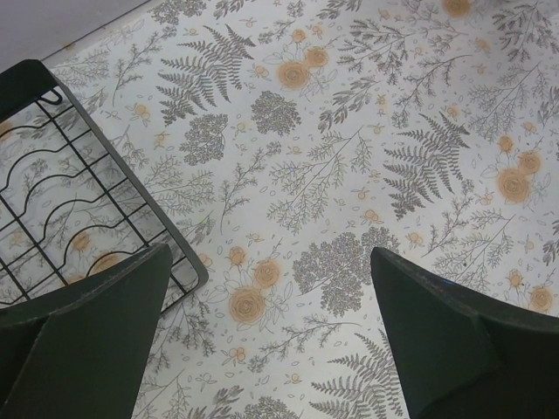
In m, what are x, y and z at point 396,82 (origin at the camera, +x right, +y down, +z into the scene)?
(0.163, -0.170, 0.445)

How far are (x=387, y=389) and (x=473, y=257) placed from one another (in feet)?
0.611

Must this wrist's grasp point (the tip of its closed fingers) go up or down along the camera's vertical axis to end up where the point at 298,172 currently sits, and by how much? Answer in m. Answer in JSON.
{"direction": "up", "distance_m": 0.066}

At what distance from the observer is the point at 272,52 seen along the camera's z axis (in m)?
0.438

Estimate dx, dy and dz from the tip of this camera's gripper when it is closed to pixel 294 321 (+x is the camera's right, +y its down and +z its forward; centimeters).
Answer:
(2.6, 10.3, 23.0)

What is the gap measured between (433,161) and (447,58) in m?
0.153

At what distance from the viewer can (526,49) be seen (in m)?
0.473

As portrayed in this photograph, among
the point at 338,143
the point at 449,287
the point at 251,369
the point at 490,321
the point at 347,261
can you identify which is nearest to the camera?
the point at 490,321

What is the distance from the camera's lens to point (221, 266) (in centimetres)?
38.4

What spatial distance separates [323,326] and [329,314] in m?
0.014

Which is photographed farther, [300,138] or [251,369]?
[300,138]

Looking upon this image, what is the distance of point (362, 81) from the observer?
17.39 inches

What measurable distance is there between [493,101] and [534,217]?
0.528 feet

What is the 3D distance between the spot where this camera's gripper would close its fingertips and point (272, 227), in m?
0.247

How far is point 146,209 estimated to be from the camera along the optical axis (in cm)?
38.7

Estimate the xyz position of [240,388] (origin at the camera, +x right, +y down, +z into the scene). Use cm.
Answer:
(-3.4, 18.7, 36.2)

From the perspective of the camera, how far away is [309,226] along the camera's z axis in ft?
1.314

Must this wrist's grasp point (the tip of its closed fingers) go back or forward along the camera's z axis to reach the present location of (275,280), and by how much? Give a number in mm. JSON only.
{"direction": "forward", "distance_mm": 237}

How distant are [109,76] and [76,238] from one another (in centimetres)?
20.0

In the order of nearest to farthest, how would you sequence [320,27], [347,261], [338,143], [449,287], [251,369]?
[449,287] → [251,369] → [347,261] → [338,143] → [320,27]

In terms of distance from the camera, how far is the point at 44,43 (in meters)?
0.410

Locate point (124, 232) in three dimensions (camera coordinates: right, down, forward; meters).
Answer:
(-0.165, 0.022, 0.381)

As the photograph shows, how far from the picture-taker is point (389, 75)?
0.446 metres

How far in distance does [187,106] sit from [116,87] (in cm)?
8.9

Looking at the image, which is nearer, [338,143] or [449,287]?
[449,287]

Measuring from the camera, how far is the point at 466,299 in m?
0.087
